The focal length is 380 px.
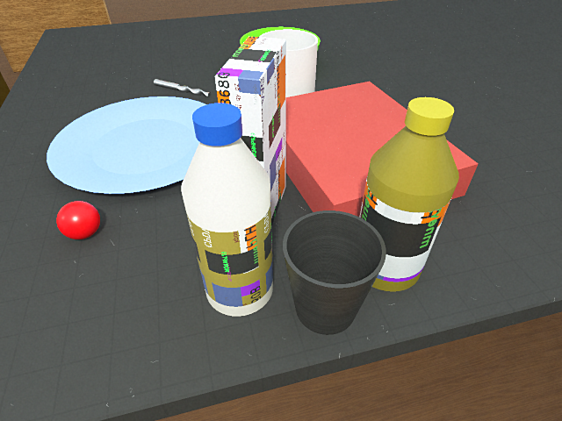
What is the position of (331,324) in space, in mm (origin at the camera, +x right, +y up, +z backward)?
(40, -91, -303)

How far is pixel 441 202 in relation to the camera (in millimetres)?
280

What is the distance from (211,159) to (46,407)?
0.727 feet

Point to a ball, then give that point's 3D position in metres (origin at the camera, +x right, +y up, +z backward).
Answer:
[78,220], at (-0.200, -0.010, -0.375)

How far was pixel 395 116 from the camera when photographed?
492 mm

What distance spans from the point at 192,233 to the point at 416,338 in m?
0.20

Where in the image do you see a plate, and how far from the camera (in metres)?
[126, 146], 0.521 metres

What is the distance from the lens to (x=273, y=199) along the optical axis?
1.309 ft

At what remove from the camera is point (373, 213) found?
0.30 meters

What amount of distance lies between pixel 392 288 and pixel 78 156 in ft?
1.37

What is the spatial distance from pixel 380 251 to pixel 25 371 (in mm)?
291

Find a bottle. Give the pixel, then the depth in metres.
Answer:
(229,213), 0.249 metres

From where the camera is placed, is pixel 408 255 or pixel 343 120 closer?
pixel 408 255

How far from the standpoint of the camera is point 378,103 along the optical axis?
20.38 inches

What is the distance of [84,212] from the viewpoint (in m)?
0.38

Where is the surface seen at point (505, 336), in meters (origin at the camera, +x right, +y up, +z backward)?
(0.661, -0.371, -1.121)

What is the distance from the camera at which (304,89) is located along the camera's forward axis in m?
0.55

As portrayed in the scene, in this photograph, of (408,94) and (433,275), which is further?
(408,94)

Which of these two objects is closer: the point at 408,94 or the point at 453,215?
the point at 453,215

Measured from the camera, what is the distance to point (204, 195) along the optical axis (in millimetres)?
247
